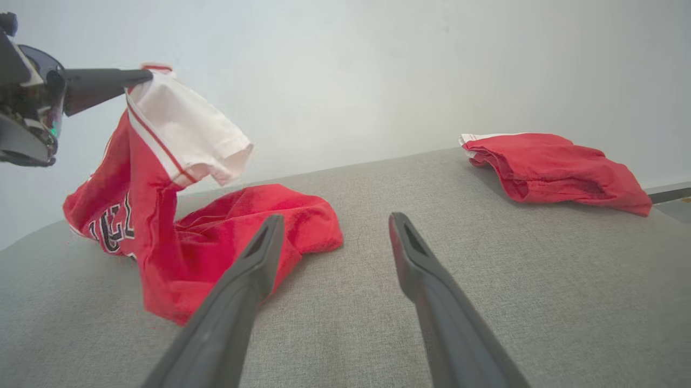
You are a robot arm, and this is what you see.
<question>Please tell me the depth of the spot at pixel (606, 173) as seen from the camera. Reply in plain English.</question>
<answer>Measured from the camera, the spot at pixel (606, 173) is 26.8 centimetres away.</answer>
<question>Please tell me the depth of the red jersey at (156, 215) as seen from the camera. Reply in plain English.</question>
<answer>Measured from the camera, the red jersey at (156, 215) is 21.5 centimetres away.</answer>
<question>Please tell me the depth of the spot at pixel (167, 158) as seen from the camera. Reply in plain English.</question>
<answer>Measured from the camera, the spot at pixel (167, 158) is 20.8 centimetres away.</answer>
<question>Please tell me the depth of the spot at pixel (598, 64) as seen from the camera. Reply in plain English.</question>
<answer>Measured from the camera, the spot at pixel (598, 64) is 56.2 centimetres away.</answer>
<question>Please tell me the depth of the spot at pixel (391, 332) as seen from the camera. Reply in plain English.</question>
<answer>Measured from the camera, the spot at pixel (391, 332) is 20.1 centimetres away.</answer>
